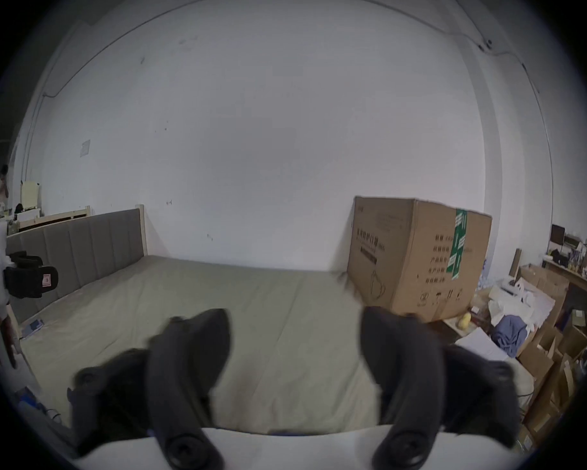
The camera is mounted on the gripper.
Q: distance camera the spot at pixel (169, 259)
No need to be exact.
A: 1109 mm.
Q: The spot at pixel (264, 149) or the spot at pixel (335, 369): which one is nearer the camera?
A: The spot at pixel (335, 369).
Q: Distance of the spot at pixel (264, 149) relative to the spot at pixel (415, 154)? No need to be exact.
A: 1041 mm.
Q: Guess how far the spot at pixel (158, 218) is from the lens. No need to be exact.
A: 1101 mm.
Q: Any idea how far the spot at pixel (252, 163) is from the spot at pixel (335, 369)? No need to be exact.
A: 1096 mm.
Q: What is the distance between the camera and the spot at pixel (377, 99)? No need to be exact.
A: 952 mm.
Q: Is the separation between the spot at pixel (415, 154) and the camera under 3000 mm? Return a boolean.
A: True
